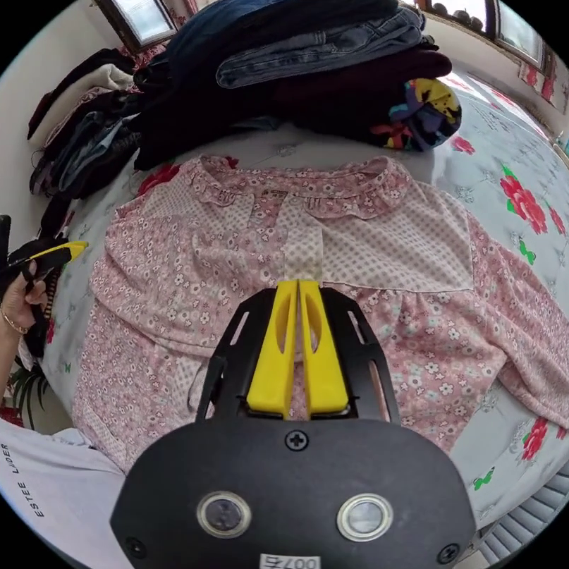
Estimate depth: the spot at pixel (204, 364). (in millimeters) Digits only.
194

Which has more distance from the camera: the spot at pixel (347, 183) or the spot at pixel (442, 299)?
spot at pixel (347, 183)

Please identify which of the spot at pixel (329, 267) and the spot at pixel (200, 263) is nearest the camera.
spot at pixel (329, 267)

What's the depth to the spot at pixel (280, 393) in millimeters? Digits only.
62

